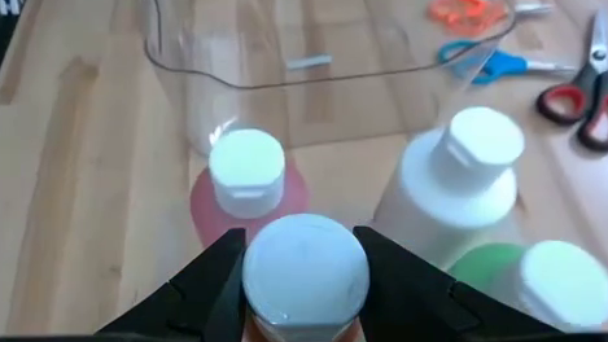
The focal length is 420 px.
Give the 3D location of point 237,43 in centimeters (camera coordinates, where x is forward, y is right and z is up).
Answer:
(42.3, -6.7, 12.8)

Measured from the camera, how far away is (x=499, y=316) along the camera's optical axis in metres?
0.07

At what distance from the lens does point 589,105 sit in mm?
394

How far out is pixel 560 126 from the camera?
390mm

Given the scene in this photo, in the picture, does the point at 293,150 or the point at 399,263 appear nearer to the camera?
the point at 399,263

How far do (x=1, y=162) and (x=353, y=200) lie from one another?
290mm

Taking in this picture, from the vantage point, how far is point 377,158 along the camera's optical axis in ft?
1.18

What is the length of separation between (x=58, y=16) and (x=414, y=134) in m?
0.38

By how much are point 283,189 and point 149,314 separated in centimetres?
10.7

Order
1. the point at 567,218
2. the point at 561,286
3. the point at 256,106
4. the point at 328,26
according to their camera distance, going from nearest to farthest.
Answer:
1. the point at 561,286
2. the point at 256,106
3. the point at 567,218
4. the point at 328,26

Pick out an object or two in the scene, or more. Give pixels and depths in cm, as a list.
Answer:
- white bottle (455, 189): 17.4 cm

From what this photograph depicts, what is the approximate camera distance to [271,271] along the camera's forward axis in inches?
3.51

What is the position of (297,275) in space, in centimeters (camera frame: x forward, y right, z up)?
(8.9, -0.2, -2.2)

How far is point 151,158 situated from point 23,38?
0.699ft

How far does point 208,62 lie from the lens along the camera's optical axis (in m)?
0.41

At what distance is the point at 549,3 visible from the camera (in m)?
0.49

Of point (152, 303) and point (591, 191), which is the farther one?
point (591, 191)

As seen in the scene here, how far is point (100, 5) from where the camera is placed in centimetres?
44.2
